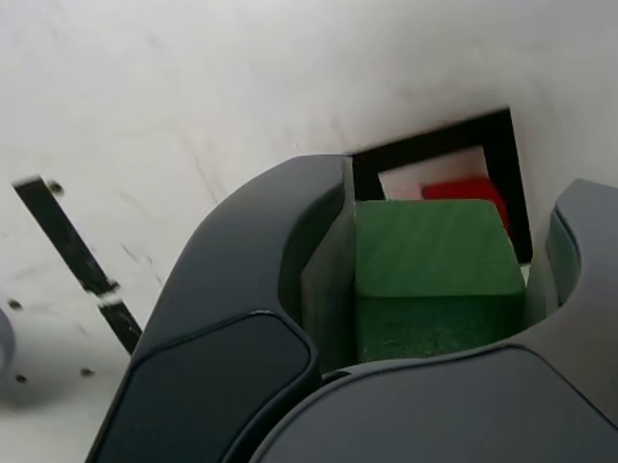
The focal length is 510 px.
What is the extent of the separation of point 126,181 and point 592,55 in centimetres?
26.9

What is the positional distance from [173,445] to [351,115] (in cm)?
23.9

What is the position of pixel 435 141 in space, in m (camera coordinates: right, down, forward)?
(0.071, -0.051, 0.284)

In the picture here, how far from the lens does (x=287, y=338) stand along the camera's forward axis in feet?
0.241

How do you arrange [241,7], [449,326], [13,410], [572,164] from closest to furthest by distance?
1. [449,326]
2. [241,7]
3. [572,164]
4. [13,410]

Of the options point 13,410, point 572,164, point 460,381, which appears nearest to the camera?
point 460,381

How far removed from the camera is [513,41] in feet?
0.834

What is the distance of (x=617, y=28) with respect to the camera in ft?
0.809

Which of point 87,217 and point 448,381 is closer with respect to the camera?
point 448,381

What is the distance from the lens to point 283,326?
7.5cm

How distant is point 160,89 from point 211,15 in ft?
0.164

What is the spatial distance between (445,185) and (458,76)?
2.47 inches

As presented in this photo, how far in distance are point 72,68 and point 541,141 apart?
0.260 meters

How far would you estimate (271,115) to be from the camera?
11.18 inches

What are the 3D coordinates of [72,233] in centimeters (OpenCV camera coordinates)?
(-15.0, 0.1, 33.2)

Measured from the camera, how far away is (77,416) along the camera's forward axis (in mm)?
418

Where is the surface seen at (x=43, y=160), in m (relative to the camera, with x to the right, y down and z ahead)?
(-0.156, -0.042, 0.308)

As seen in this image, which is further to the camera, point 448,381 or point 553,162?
point 553,162

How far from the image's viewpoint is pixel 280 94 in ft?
0.912

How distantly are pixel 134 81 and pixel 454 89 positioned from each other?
0.173 metres

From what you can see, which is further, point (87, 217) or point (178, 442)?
point (87, 217)

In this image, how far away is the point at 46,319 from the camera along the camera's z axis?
370mm

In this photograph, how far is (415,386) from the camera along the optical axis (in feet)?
0.204
